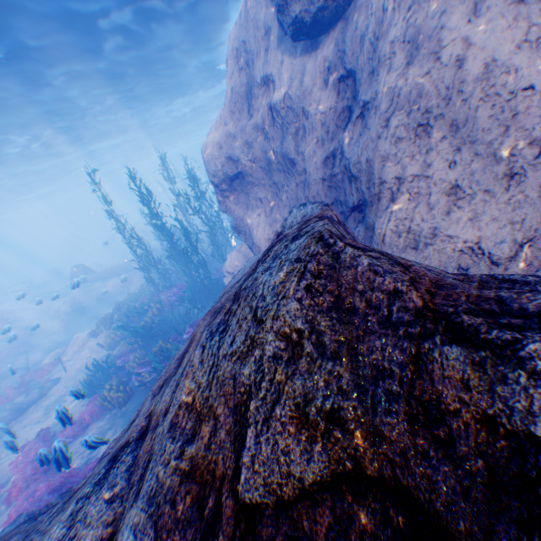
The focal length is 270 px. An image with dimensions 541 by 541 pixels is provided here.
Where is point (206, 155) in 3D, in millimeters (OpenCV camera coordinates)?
(-2254, -4076, 9555)

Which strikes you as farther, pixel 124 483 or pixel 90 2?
pixel 90 2

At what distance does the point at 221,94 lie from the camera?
93.5 feet

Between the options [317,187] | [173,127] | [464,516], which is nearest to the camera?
[464,516]

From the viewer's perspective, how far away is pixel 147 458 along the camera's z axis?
2141 mm

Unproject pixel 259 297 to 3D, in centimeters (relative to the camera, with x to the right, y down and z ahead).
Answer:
(-9, 21, 206)

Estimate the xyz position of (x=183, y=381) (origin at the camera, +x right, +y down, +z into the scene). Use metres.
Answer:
(-0.73, 0.93, 2.27)

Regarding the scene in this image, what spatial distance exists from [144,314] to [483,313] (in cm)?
1588

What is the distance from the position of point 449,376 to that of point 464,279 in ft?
3.62

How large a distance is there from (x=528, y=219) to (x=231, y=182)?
8032 millimetres

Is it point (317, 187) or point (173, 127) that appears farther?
point (173, 127)

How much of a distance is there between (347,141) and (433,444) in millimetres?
5854

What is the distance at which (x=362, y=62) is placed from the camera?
5.40 meters

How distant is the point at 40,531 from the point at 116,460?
102 centimetres

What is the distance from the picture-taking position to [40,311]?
26.4 metres

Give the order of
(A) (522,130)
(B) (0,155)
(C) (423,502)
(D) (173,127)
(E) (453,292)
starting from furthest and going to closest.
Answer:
(D) (173,127) → (B) (0,155) → (A) (522,130) → (E) (453,292) → (C) (423,502)

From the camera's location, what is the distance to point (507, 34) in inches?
145

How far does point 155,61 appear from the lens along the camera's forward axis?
15.3 m

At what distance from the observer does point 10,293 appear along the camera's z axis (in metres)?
34.7

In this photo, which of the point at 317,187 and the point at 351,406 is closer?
the point at 351,406

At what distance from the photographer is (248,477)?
1.45 m

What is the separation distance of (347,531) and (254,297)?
4.81 feet

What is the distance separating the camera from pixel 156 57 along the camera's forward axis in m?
14.9
